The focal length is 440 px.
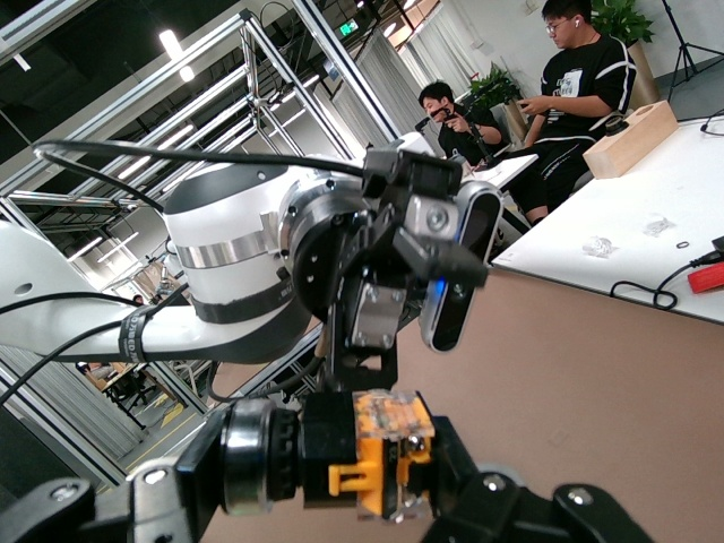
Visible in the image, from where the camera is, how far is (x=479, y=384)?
888mm

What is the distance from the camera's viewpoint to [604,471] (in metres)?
0.568

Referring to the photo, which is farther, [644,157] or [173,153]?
[644,157]

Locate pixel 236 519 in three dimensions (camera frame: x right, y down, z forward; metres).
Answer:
(-0.301, 0.580, 1.022)

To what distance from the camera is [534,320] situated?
95.3cm

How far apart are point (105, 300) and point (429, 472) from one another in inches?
13.47

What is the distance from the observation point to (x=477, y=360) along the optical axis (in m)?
0.960

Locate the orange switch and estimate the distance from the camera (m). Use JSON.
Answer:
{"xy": [384, 456], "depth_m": 0.128}

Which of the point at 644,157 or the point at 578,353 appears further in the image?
the point at 644,157

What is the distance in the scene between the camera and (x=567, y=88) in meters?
2.470

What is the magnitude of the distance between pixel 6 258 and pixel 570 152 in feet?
7.960

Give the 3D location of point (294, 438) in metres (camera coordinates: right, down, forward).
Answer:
(-0.022, 0.051, 0.136)

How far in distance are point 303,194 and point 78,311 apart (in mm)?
226

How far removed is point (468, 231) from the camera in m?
0.231

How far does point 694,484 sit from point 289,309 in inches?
19.92

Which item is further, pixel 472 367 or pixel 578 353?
pixel 472 367

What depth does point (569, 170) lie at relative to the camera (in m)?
2.264

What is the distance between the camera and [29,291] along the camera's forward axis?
0.339 metres
